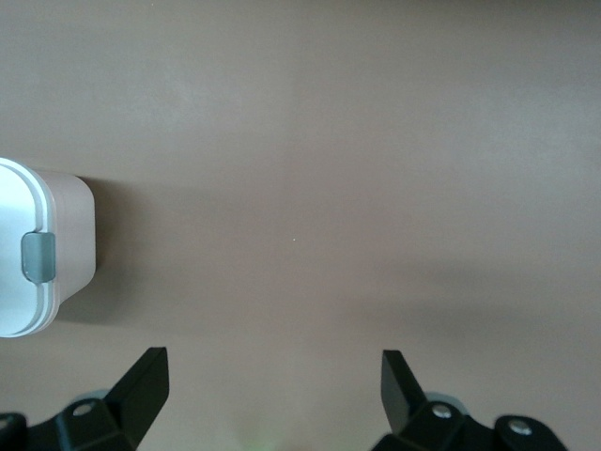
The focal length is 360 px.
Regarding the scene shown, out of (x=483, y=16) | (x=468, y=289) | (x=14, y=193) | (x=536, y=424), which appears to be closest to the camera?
(x=536, y=424)

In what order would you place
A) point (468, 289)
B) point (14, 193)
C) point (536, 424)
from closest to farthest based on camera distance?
point (536, 424) < point (14, 193) < point (468, 289)

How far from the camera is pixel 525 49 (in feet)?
1.756

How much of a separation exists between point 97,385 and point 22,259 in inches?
13.30

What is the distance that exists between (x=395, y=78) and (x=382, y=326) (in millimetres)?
402

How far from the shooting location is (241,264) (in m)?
0.611

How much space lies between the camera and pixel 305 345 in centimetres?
63.3

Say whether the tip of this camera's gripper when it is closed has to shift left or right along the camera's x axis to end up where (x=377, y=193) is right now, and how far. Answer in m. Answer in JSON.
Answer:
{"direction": "right", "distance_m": 0.129}

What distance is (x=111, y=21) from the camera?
0.548 meters

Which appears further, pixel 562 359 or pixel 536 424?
pixel 562 359

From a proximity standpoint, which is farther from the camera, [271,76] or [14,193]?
[271,76]

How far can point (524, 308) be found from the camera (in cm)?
60.7

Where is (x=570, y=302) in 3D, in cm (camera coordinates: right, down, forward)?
(44.8, 12.6, 60.2)

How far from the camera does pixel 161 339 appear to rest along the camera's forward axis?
641 millimetres

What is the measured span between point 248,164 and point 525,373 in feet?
1.950

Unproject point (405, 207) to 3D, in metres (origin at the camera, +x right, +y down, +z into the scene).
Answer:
(0.164, -0.032, 0.583)

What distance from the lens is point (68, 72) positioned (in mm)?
564

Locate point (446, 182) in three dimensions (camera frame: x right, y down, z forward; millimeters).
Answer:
(228, -70, 574)

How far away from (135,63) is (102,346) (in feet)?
1.597

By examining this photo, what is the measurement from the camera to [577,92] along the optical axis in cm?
54.3

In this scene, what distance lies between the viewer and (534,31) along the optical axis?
1.741ft

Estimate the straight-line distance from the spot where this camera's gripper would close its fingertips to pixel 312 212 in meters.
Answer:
0.436

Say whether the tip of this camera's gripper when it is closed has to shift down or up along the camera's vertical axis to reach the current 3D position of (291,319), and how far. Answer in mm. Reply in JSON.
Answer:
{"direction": "down", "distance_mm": 100}

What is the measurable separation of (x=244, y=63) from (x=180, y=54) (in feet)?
0.326

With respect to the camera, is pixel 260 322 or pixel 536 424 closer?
pixel 536 424

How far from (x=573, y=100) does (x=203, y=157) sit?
0.576 meters

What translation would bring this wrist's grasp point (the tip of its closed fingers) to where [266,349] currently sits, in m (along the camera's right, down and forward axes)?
(-0.054, 0.156, 0.473)
